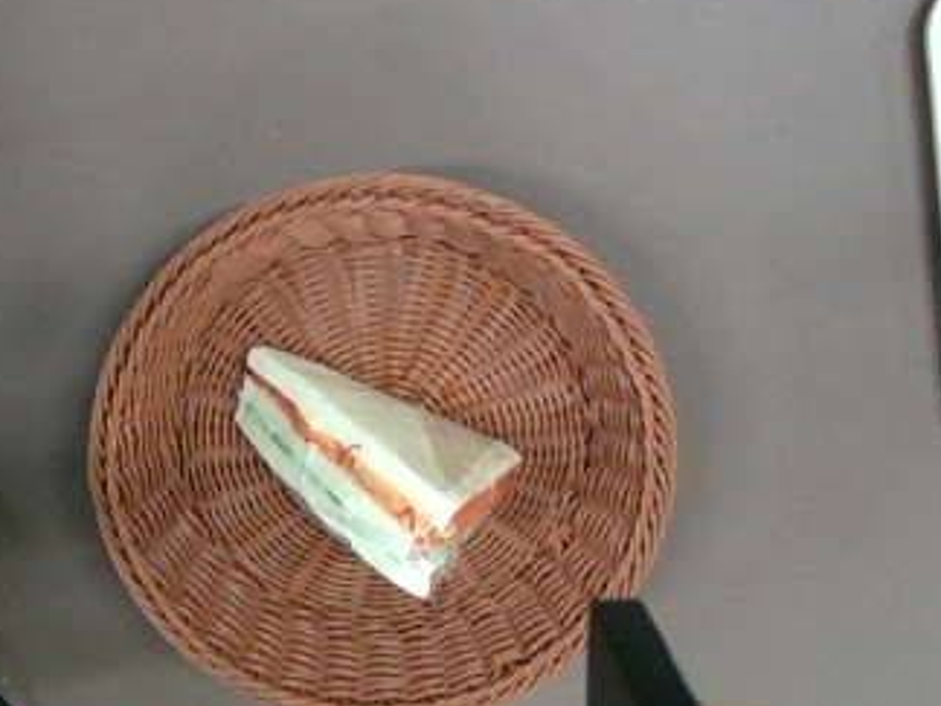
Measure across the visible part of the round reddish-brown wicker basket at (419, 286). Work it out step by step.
Actual size ~ 29.1 cm
Edge pixels: (91, 450), (675, 450)
Size in the image = 675 - 91 = 584 px
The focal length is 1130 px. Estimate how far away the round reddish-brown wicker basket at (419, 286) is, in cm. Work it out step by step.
Depth = focal length * actual size / size in the image = 1130 * 29.1 / 584 = 56.3 cm
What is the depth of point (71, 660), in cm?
64.1
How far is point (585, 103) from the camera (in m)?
0.584
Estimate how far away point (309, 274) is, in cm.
58.3
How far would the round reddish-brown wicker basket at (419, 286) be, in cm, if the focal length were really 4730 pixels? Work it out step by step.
Depth = focal length * actual size / size in the image = 4730 * 29.1 / 584 = 235.7 cm
